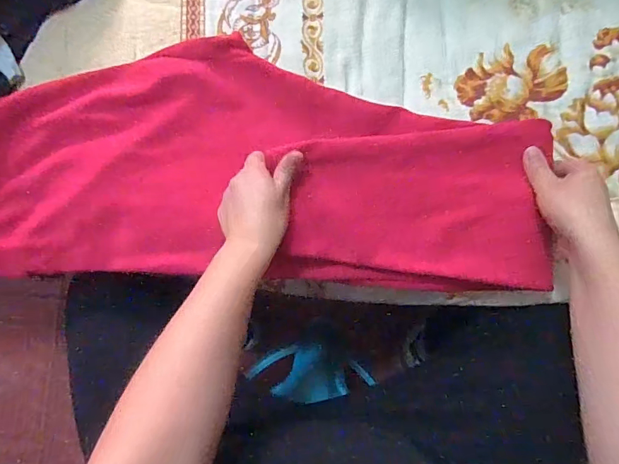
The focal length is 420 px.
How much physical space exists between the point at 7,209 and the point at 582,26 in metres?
0.672

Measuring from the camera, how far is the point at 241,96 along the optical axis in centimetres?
46.9

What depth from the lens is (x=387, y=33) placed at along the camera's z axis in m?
0.481

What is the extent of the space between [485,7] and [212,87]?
0.320 metres

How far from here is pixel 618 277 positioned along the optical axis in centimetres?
32.9

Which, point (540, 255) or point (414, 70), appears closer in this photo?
point (540, 255)

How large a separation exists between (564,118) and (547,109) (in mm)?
20

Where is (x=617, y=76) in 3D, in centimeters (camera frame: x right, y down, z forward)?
(32.0, -16.3, 45.1)

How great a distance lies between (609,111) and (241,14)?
41.4 centimetres

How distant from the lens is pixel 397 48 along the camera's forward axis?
1.570ft

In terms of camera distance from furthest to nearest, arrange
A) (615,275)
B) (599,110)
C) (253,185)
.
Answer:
(599,110)
(253,185)
(615,275)

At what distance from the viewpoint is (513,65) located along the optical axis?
1.529 ft

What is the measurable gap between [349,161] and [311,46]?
14.5cm

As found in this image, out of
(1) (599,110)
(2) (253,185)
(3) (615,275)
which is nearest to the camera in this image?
(3) (615,275)

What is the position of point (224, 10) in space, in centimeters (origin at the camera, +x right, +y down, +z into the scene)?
(-10.1, -26.0, 48.4)

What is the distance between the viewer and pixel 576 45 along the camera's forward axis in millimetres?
464

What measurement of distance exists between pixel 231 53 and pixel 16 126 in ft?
0.820

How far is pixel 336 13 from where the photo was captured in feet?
1.577

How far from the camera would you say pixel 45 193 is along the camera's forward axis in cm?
46.3

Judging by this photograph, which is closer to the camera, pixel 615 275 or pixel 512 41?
pixel 615 275

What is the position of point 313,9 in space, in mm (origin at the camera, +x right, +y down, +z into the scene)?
(4, -257, 481)

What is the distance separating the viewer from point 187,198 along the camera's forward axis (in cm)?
49.4

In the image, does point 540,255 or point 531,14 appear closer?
point 540,255
